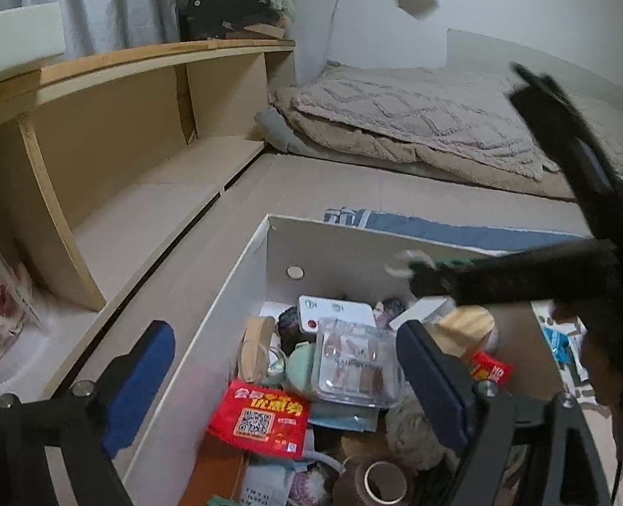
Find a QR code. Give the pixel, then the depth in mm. (258, 418), 192 mm
